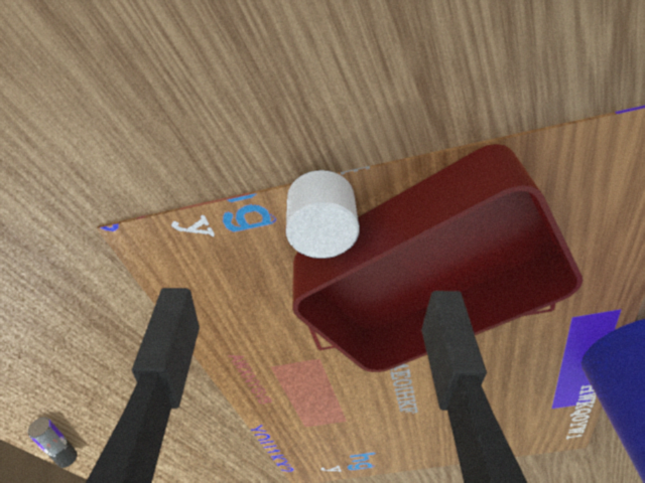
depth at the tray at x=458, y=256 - 20.9 centimetres
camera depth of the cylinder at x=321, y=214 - 16.4 centimetres
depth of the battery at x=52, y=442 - 30.6 centimetres
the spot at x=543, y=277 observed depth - 20.3 centimetres
